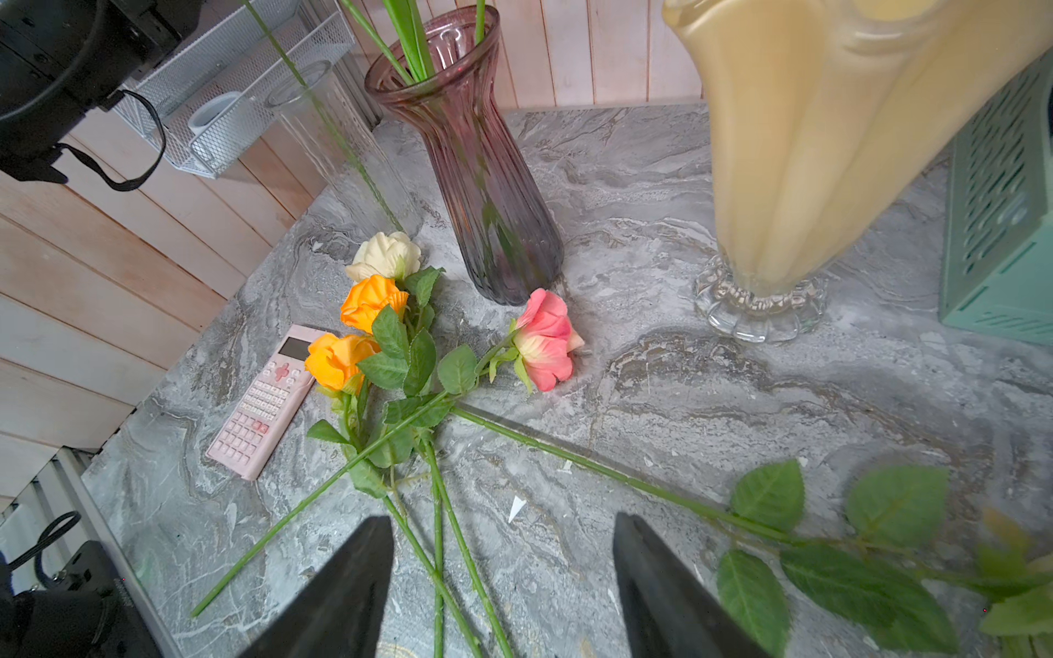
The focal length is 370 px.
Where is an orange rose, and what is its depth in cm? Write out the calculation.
Location: (374, 293)
Edges: (360, 330), (389, 279)
Apparent span = √((389 − 360)² + (330 − 279)²) = 59 px
Actual span ≈ 5.8 cm
Depth = focal length × actual span ÷ apparent span = 370 × 5.8 ÷ 59 = 36.4 cm
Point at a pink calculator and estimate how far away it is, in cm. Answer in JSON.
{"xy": [254, 428], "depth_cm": 40.0}
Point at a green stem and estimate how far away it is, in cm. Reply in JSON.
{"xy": [429, 448], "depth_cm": 32.2}
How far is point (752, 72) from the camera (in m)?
0.16
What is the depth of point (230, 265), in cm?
66.6
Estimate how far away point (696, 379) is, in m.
0.29
